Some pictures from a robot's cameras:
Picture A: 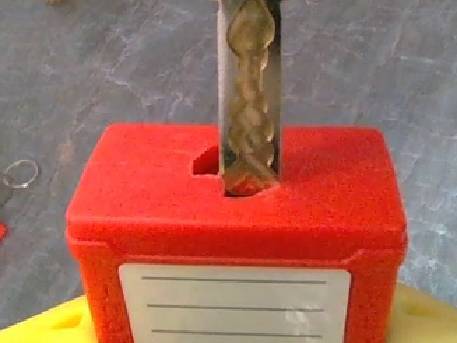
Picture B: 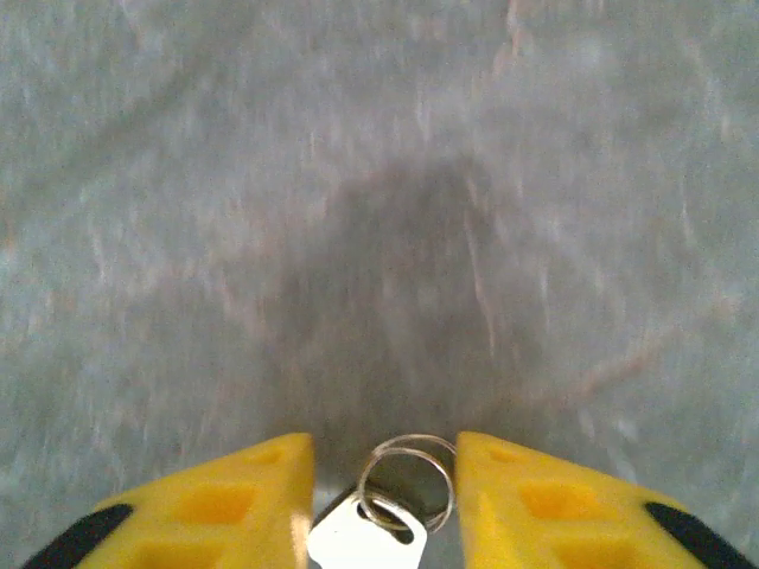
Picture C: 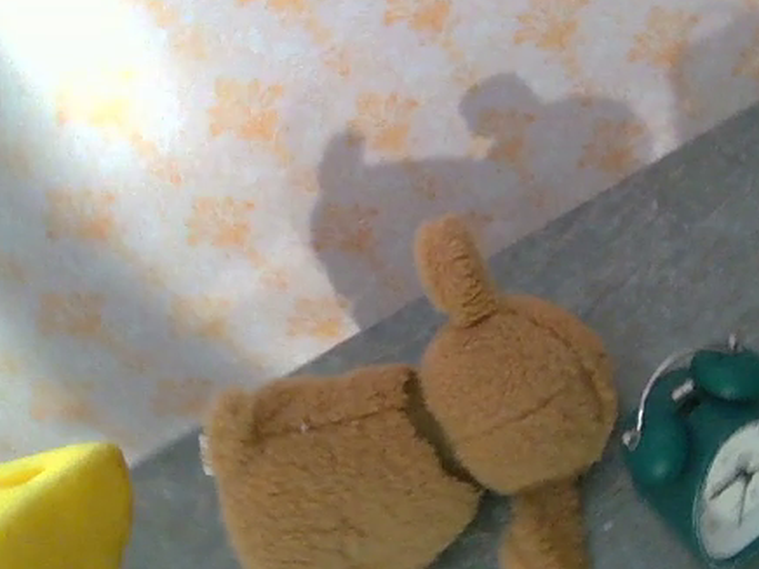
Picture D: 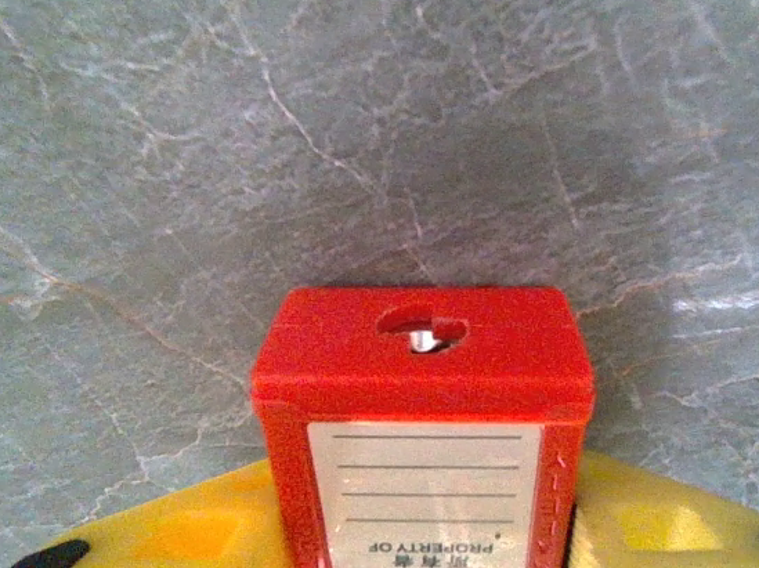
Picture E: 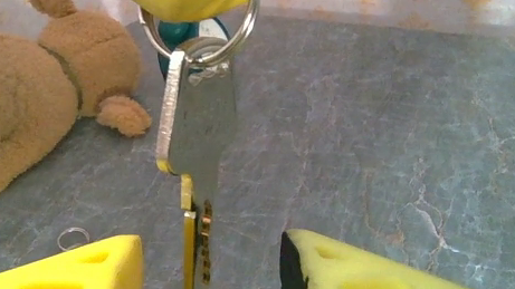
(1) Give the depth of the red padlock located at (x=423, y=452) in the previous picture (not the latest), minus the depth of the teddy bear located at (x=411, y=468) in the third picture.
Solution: -12.2 inches
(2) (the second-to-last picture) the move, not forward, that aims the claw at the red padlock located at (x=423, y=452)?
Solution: Left: 0.1 inches; up: 1.0 inches
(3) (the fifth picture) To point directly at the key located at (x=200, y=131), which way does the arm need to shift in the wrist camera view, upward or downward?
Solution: Up
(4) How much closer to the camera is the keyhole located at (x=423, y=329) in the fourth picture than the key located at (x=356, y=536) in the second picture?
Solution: 1.1 inches
